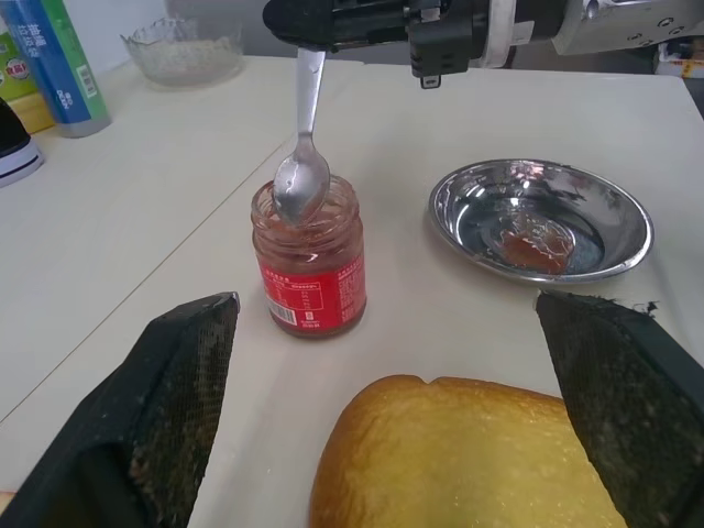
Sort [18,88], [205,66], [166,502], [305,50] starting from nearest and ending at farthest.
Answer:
[166,502] → [305,50] → [18,88] → [205,66]

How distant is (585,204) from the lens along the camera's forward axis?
1.014ft

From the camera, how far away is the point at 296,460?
200 mm

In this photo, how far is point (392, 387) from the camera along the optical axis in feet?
0.656

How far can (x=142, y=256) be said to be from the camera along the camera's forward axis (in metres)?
0.324

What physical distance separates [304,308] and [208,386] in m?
0.150

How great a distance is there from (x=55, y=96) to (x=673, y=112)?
2.178 feet

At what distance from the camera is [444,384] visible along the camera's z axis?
0.200 meters

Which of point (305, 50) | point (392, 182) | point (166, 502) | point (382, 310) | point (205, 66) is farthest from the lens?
point (205, 66)

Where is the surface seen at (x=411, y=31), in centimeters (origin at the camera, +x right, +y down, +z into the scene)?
(2.7, -11.2, 20.2)

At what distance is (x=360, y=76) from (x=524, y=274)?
0.439 meters

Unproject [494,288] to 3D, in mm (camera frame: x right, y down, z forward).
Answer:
(88, 12, 272)

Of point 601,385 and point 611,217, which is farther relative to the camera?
point 611,217

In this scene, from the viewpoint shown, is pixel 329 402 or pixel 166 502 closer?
pixel 166 502

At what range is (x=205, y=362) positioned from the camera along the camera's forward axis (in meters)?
0.079

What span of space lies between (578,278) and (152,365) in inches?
9.45

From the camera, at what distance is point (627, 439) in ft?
0.226

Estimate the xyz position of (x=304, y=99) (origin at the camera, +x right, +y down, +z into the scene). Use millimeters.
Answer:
(-24, -82, 210)

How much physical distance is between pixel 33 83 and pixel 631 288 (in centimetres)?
62.7

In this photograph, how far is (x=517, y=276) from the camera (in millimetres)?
253

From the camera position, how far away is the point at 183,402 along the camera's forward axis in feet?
0.227

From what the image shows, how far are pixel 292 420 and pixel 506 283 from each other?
155 millimetres

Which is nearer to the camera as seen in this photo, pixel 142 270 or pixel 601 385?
pixel 601 385
